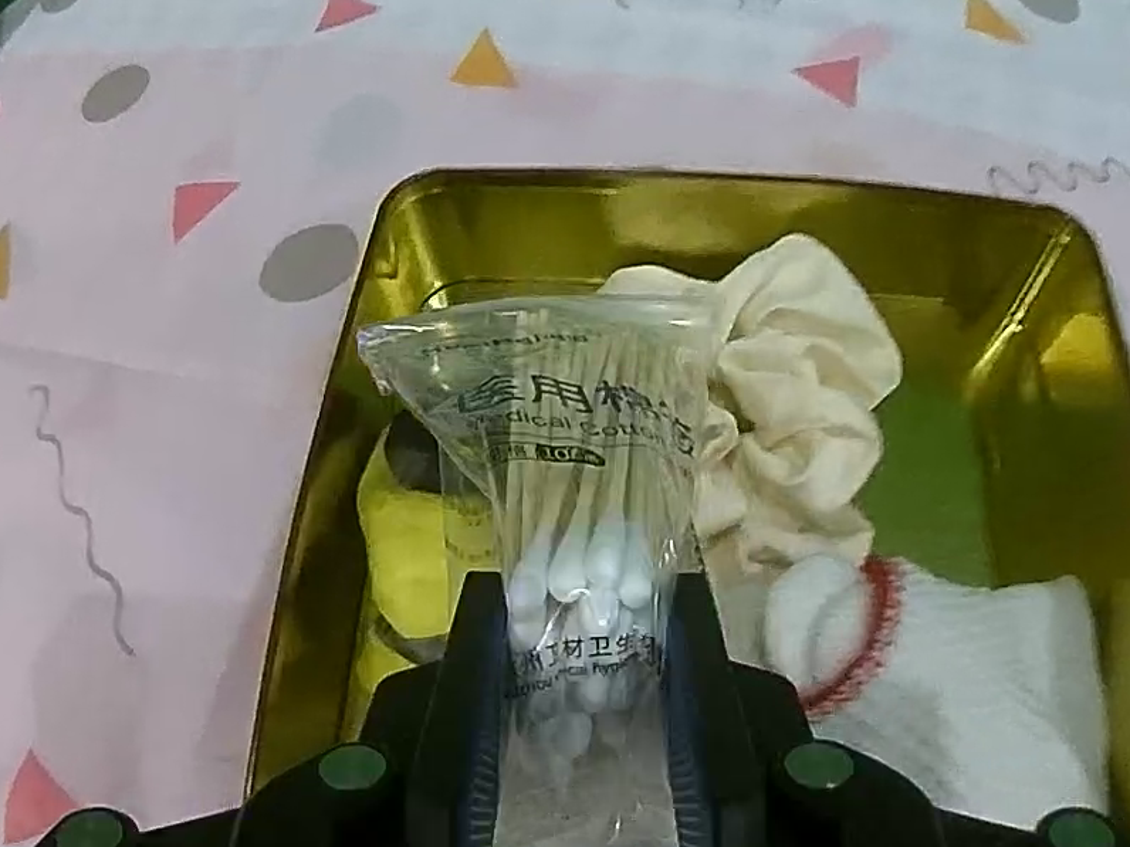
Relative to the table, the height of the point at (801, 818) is 11.5 cm.
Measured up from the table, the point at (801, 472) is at 2.9 cm.
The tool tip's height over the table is 6.8 cm.
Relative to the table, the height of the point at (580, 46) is 0.0 cm.
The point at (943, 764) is 4.2 cm above the table.
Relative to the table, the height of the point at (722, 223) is 3.0 cm.
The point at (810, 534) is 2.2 cm above the table.
